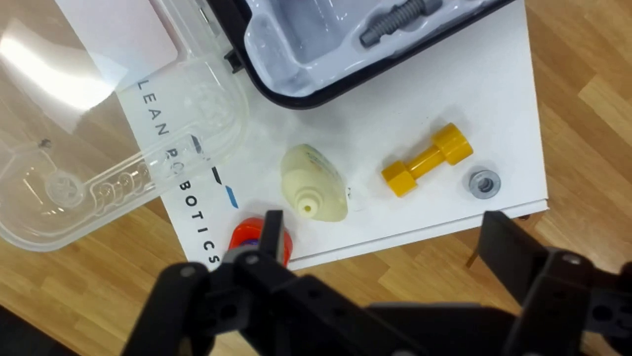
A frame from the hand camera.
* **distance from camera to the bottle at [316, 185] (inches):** 9.1
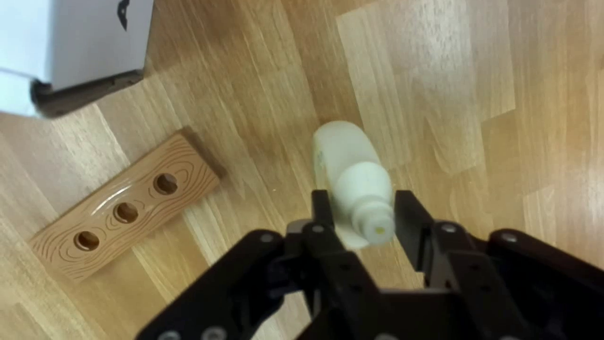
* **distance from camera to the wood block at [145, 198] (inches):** 8.1
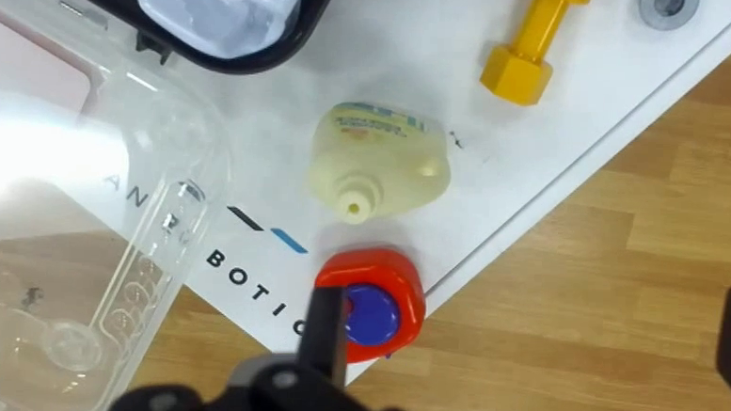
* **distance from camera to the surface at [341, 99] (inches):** 13.1
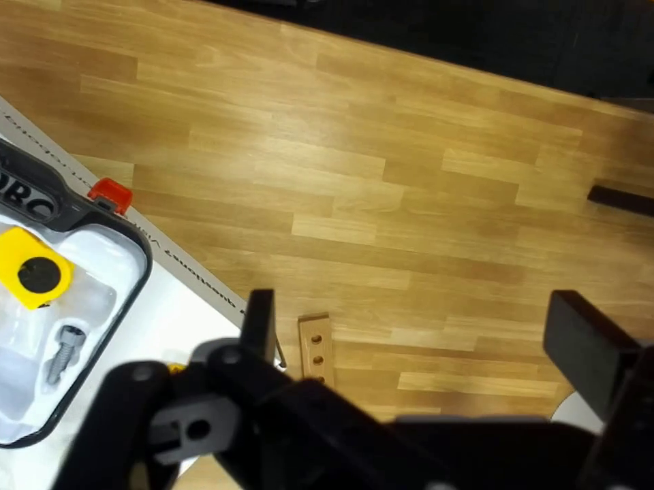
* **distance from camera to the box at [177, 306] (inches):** 18.6
